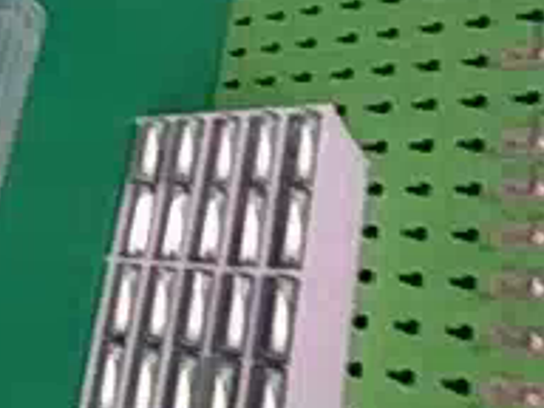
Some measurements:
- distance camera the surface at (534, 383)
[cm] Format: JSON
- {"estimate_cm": 59.7}
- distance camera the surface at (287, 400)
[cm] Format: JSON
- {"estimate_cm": 51.0}
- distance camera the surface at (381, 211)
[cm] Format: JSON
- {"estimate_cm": 70.2}
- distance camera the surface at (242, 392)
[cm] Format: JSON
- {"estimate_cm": 52.2}
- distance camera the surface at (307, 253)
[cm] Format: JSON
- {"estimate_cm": 55.0}
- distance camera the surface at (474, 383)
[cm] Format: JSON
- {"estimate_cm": 61.3}
